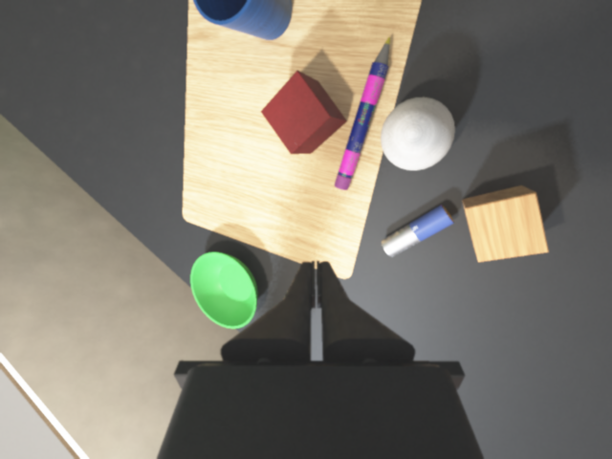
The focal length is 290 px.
1. Estimate depth: the block at column 302, row 114.
(1) 275 mm
(2) 446 mm
(1) 275 mm
2. Estimate depth: the cube at column 505, row 224.
(1) 234 mm
(2) 377 mm
(1) 234 mm
3. Estimate depth: the ball at column 417, row 133.
(1) 143 mm
(2) 232 mm
(3) 88 mm
(2) 232 mm
4. Estimate depth: pixel column 370, row 251.
(1) 89 mm
(2) 656 mm
(3) 173 mm
(4) 337 mm
(4) 337 mm
